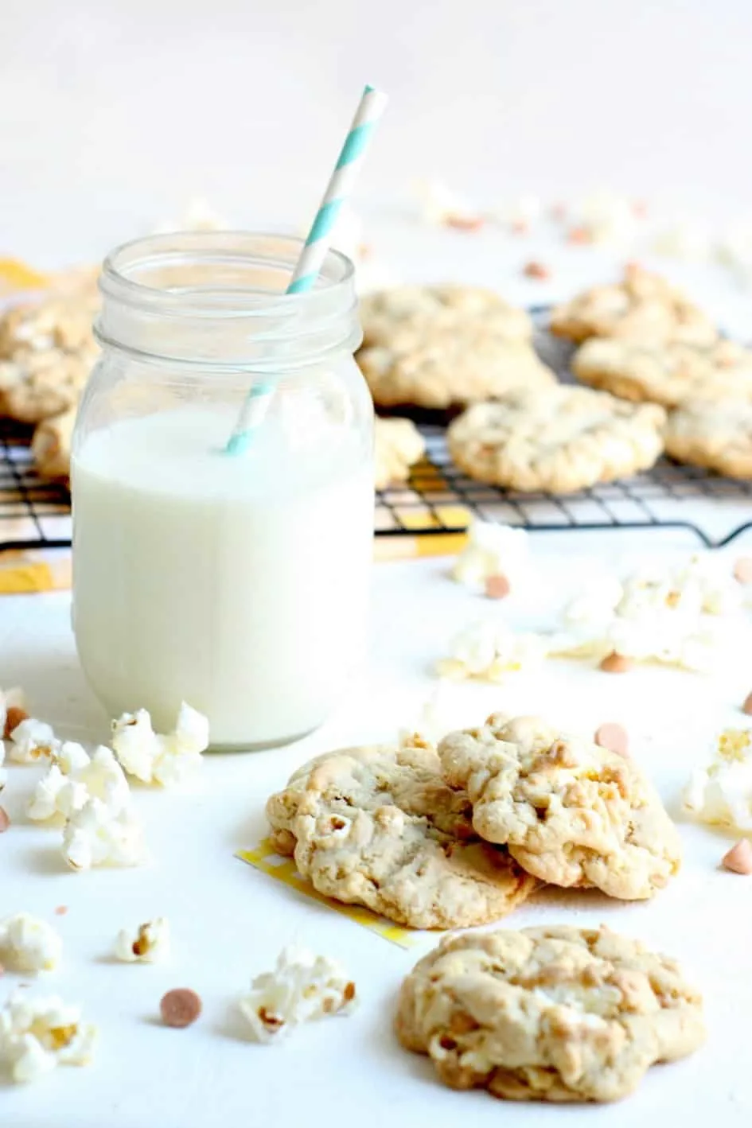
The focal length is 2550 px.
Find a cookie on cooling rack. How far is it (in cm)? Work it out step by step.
Pixel: (555, 439)
Edges: (450, 443), (660, 434)
Apparent size = sqrt((660 - 450)**2 + (443 - 434)**2) = 210 px
Actual size ~ 7.2 cm
Distance from the camera = focal length * actual size / apparent size = 2550 * 7.2 / 210 = 87.4 cm
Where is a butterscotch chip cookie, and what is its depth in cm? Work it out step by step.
Pixel: (549, 1012)
Edges: (398, 1009), (700, 1017)
Apparent size = sqrt((700 - 398)**2 + (1017 - 1009)**2) = 302 px
Actual size ~ 6.8 cm
Distance from the camera = focal length * actual size / apparent size = 2550 * 6.8 / 302 = 57.4 cm
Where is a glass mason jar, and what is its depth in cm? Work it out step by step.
Pixel: (212, 512)
Edges: (220, 232), (225, 747)
Apparent size = sqrt((225 - 220)**2 + (747 - 232)**2) = 515 px
Actual size ~ 13.6 cm
Distance from the camera = focal length * actual size / apparent size = 2550 * 13.6 / 515 = 67.3 cm
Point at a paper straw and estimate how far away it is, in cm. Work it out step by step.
Pixel: (317, 248)
Edges: (235, 451), (374, 89)
Apparent size = sqrt((374 - 235)**2 + (451 - 89)**2) = 388 px
Actual size ~ 9.9 cm
Distance from the camera = focal length * actual size / apparent size = 2550 * 9.9 / 388 = 65.1 cm
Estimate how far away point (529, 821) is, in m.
0.615
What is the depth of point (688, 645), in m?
0.752
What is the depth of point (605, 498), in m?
0.888
